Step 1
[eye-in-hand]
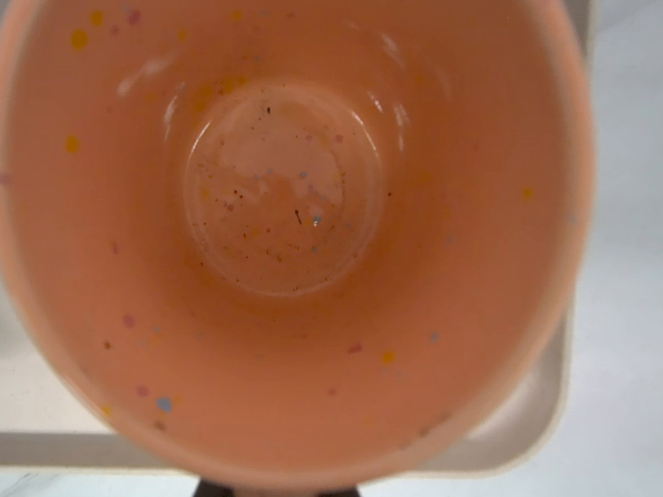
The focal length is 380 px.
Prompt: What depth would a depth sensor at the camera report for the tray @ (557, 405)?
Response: 158 millimetres.

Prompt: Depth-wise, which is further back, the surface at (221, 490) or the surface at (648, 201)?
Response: The surface at (648, 201).

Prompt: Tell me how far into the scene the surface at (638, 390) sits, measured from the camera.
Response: 177 millimetres.

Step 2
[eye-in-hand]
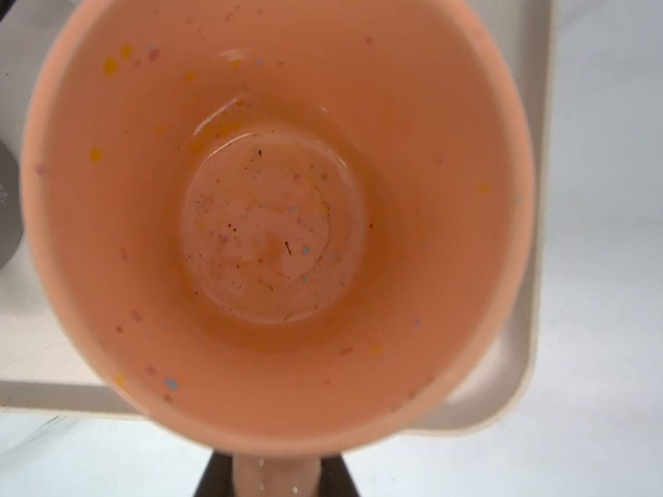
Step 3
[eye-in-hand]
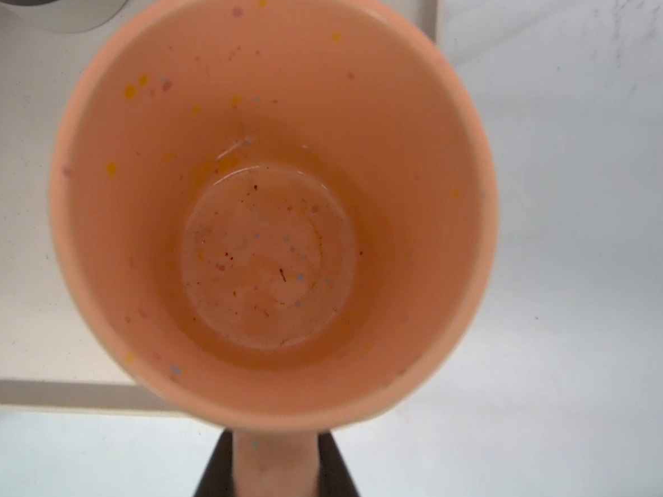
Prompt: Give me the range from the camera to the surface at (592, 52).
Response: 200 millimetres.

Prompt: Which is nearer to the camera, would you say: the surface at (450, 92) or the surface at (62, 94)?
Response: The surface at (450, 92).

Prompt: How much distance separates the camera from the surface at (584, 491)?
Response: 216 millimetres.

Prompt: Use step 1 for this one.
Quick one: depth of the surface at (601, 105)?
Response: 160 millimetres.

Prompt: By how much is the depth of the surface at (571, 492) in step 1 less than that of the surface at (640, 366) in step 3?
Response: 36 millimetres.

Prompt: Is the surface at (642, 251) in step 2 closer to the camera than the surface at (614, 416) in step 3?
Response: Yes.

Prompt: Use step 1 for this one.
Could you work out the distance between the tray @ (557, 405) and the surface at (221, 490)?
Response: 136 millimetres.

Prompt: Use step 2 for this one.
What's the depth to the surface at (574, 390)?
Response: 183 millimetres.

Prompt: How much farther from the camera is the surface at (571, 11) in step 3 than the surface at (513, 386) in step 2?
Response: 28 millimetres.

